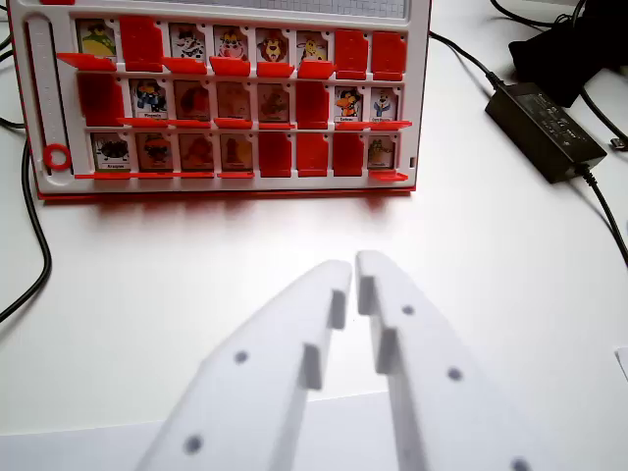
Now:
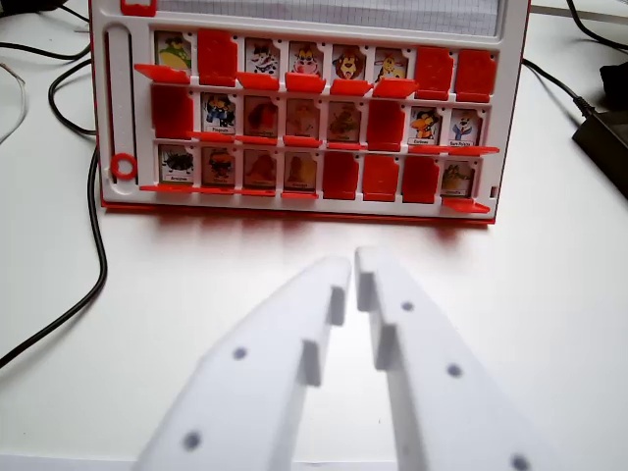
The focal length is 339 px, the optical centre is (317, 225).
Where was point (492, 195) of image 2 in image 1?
[411, 165]
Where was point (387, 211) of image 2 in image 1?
[320, 185]
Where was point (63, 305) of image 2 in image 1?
[10, 296]
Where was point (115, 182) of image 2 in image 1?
[49, 173]
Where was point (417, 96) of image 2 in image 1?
[338, 76]
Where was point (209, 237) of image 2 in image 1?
[152, 222]
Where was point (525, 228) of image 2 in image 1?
[442, 191]
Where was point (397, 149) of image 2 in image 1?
[325, 127]
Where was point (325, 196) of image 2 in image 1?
[262, 175]
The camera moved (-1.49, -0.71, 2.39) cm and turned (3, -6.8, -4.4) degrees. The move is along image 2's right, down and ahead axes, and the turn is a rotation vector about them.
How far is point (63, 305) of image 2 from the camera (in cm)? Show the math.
In image 1: (10, 296)
Lens distortion: small
Corrected for the turn = (10, 296) rotated by (-3, 6.8, 4.4) degrees = (69, 287)
Shift in y = 287 - 305 = -18 px
Pixels from centre = 287 - 225 = 62 px
Depth = (focal length * move down - pixels from centre * move ahead) / shift = (339 * (-0.71) - 62 * 2.39) / (-18) = (-240.69 - 148.18) / (-18) = -388.87 / (-18) = 21.6 cm
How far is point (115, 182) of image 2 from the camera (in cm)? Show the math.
In image 1: (49, 173)
Lens distortion: small
Corrected for the turn = (49, 173) rotated by (-3, 6.8, 4.4) degrees = (114, 177)
Shift in y = 177 - 182 = -5 px, too small to triangulate
Estimated depth: about 26.1 cm
